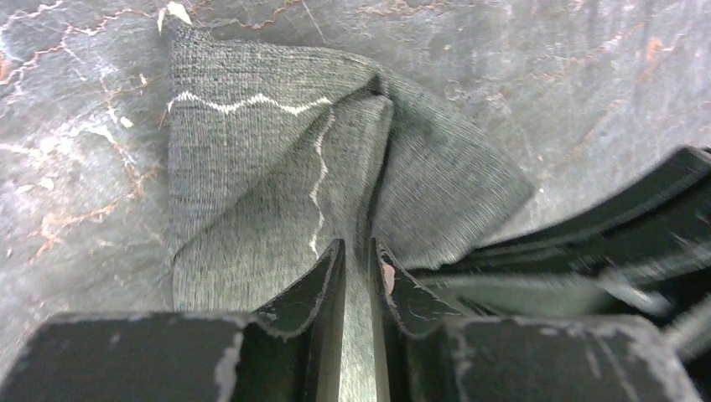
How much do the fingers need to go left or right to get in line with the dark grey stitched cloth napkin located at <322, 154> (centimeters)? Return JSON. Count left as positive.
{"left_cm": 1.4}
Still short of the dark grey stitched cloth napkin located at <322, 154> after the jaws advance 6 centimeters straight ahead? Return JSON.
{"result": false}
